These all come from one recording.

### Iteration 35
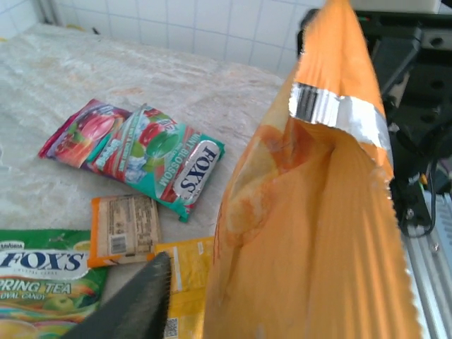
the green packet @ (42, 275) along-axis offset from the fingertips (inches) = 4.8
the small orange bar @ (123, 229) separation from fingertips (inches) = 9.8
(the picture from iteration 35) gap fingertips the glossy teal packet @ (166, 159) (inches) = 10.9

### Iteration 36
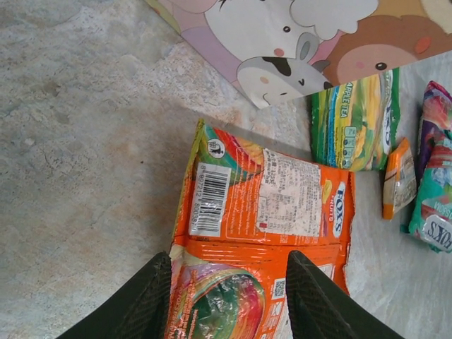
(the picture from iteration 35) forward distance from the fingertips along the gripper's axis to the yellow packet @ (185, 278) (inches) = 4.9

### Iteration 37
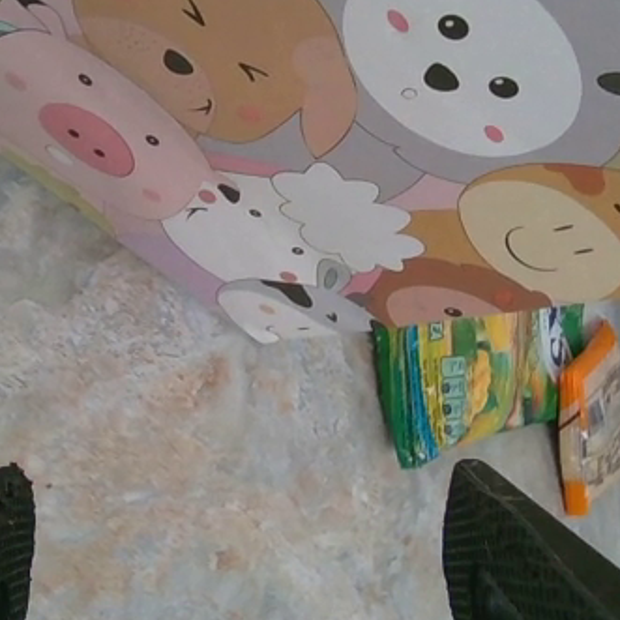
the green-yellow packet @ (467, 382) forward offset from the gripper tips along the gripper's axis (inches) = 6.8

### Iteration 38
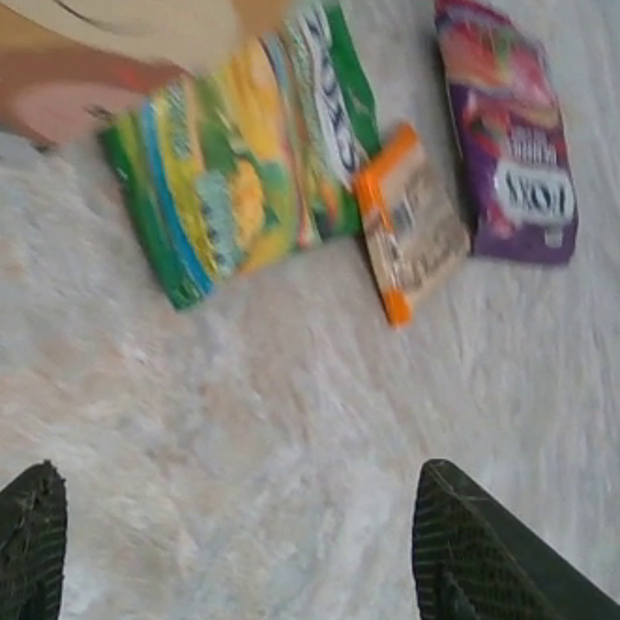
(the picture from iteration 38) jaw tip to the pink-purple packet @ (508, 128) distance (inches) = 15.8

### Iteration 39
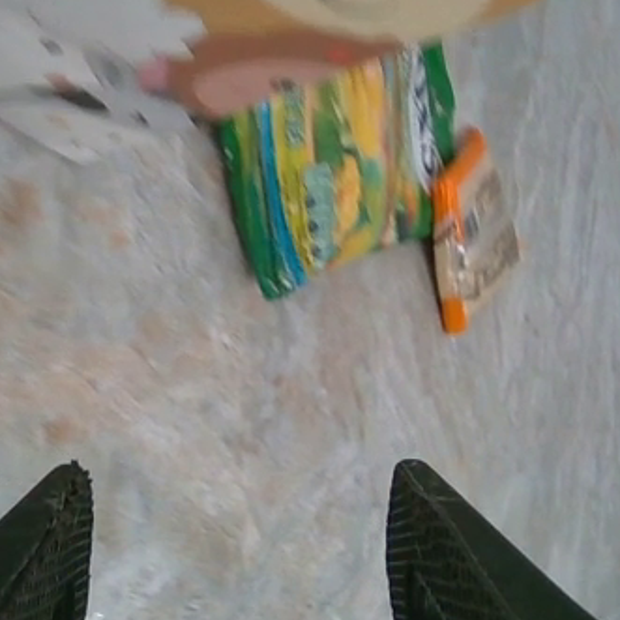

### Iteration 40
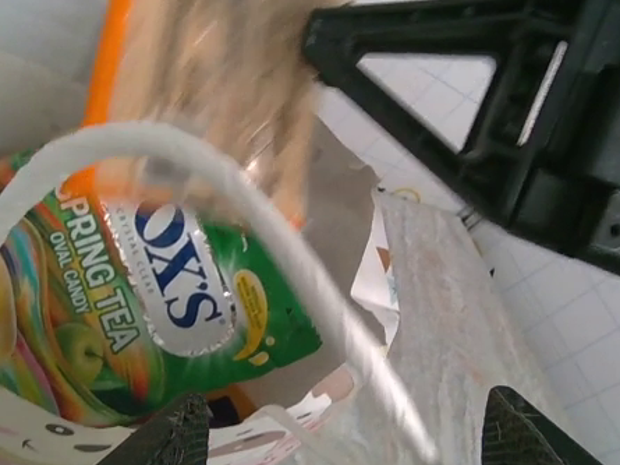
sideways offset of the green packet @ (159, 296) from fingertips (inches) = 2.9 to the left
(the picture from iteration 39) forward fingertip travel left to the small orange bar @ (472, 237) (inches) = 9.5
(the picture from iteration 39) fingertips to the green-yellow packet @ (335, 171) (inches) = 6.9
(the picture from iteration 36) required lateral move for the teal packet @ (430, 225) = right
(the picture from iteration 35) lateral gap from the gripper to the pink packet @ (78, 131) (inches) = 8.1 to the left
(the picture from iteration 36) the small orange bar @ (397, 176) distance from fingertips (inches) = 10.8
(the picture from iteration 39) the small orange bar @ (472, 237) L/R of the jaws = right
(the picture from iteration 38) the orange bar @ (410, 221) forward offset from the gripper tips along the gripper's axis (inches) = 9.9
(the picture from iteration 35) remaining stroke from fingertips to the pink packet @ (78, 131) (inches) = 11.4
